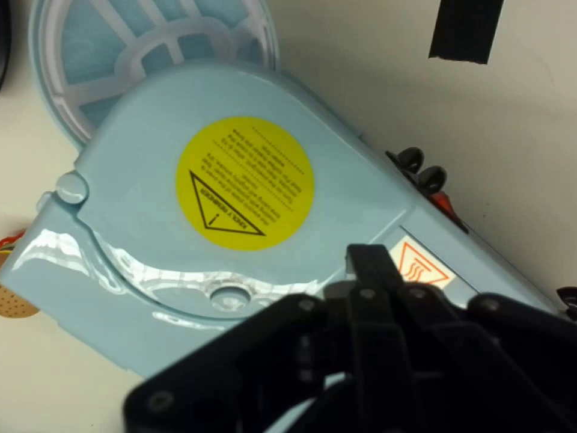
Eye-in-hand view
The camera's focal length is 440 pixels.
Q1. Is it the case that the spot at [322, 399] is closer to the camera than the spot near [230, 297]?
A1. yes

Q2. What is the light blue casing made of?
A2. It seems to be made of glossy, hard plastic.

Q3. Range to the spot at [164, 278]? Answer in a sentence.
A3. The camera's distance to the spot at [164, 278] comes out to 22.8 centimeters.

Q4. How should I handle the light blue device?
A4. Keep clear of the area by the heat warning until you're sure it's cool, and hold it by the plastic casing.

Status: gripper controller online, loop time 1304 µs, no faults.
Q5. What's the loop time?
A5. 1304 µs

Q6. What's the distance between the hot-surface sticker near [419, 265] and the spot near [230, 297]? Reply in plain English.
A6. Straight-line distance, the hot-surface sticker near [419, 265] to the spot near [230, 297]: 9.9 centimeters.

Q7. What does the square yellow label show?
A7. The yellow label is round, not square, and it shows a warning triangle and some text.

